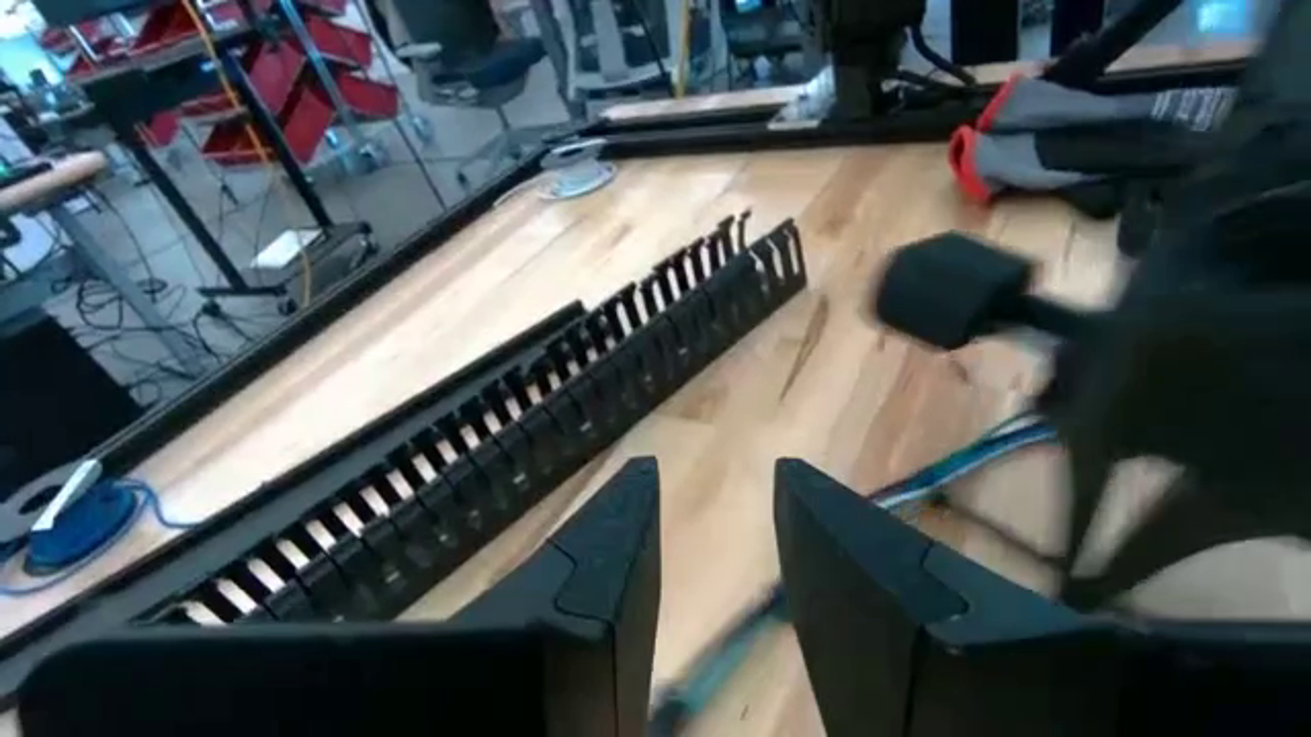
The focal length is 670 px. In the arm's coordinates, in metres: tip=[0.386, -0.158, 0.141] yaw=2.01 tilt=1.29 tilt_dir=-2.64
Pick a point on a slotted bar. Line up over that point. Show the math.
Slotted bar: pixel (511, 428)
Going straight down, the gripper lands: below the image
Gap right in the image ≈ -0.108 m
Gap up in the image ≈ 0.163 m
Image right, in the arm's axes = (cos(yaw), sin(yaw)) = (cos(2.01), sin(2.01)) = (-0.425, 0.905)
Image up, in the arm's axes = (-sin(yaw), cos(yaw)) = (-0.905, -0.425)
Move = gap right × image right + gap up × image up = -0.108 × (-0.425, 0.905) + 0.163 × (-0.905, -0.425) = (-0.102, -0.167) m
Target = tip + move = (0.386, -0.158) + (-0.102, -0.167) = (0.284, -0.325) m
Distance to move = √((-0.102)² + (-0.167)²) = 0.196 m
Lined up already (within 0.02 m)? 0.196 ≥ 0.02, so no
